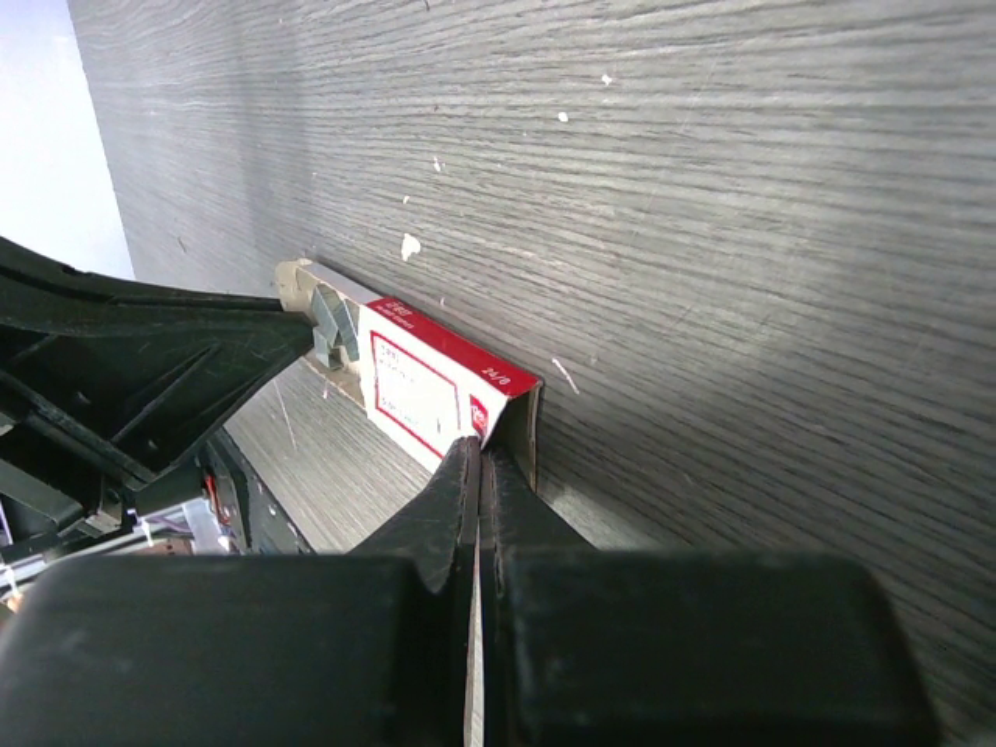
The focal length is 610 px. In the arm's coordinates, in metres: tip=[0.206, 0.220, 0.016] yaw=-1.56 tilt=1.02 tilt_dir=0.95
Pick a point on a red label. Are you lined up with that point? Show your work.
Red label: at (506, 377)
Where the gripper would land if it went straight down: (508, 444)
Gap right in the image ≈ 0.006 m
Gap up in the image ≈ 0.021 m
Image right, in the arm's axes = (cos(yaw), sin(yaw)) = (cos(-1.56), sin(-1.56)) = (0.011, -1.000)
Image up, in the arm's axes = (-sin(yaw), cos(yaw)) = (1.000, 0.011)
Move = gap right × image right + gap up × image up = 0.006 × (0.011, -1.000) + 0.021 × (1.000, 0.011) = (0.021, -0.006) m
Goal = tip + move = (0.206, 0.220) + (0.021, -0.006) = (0.227, 0.214) m
Distance to move = √(0.021² + (-0.006)²) = 0.022 m
Lined up (within 0.02 m)? 0.022 ≥ 0.02, so no
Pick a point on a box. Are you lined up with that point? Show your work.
Box: at (430, 388)
Where the gripper would land if it went straight down: (508, 444)
Gap right in the image ≈ -0.020 m
Gap up in the image ≈ 0.011 m
Image right, in the arm's axes = (cos(yaw), sin(yaw)) = (cos(-1.56), sin(-1.56)) = (0.011, -1.000)
Image up, in the arm's axes = (-sin(yaw), cos(yaw)) = (1.000, 0.011)
Move = gap right × image right + gap up × image up = -0.020 × (0.011, -1.000) + 0.011 × (1.000, 0.011) = (0.011, 0.020) m
Goal = tip + move = (0.206, 0.220) + (0.011, 0.020) = (0.217, 0.240) m
Distance to move = √(0.011² + 0.020²) = 0.023 m
Lined up (within 0.02 m)? 0.023 ≥ 0.02, so no
